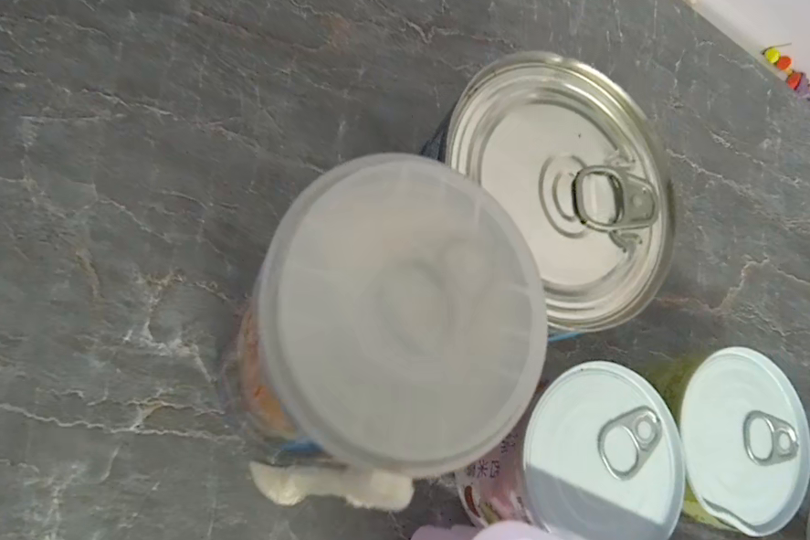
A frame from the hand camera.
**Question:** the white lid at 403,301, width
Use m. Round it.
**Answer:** 0.06

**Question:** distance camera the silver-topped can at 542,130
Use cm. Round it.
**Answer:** 20

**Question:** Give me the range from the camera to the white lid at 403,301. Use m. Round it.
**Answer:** 0.13

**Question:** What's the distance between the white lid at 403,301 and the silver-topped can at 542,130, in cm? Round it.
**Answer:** 9

